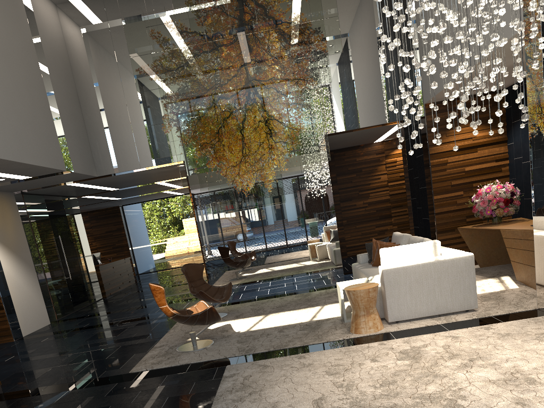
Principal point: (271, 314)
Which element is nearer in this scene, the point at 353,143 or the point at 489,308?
the point at 489,308

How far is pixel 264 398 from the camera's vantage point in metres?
3.85

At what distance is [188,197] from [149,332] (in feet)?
39.3

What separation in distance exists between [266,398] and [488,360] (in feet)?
6.16

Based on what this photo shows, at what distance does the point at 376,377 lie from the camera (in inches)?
152

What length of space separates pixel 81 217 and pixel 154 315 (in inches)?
206

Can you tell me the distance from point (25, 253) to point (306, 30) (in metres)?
6.89

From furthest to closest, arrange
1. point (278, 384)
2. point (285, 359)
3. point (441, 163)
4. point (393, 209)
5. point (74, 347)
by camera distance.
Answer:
point (393, 209) > point (441, 163) > point (74, 347) > point (285, 359) > point (278, 384)

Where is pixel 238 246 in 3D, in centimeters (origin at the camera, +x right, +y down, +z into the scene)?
(-70, -139, 947)

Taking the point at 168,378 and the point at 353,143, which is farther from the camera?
the point at 353,143

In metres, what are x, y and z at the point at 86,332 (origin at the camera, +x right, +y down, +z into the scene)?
(-3.33, 0.33, 8.23)

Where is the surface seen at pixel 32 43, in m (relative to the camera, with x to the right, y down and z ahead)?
(-3.89, -4.38, 7.42)

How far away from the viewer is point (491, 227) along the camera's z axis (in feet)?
22.1

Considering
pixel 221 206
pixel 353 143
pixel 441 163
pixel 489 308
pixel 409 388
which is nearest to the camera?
pixel 409 388

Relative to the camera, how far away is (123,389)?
473cm

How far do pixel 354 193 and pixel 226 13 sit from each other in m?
5.52

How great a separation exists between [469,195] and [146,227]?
537 inches

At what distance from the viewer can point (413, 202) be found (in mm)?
9076

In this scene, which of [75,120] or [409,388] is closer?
[409,388]

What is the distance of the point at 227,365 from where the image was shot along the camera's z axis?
4.93 m

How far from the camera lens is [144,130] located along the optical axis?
29.6ft

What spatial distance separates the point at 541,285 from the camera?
483 cm

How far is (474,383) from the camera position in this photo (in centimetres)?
343
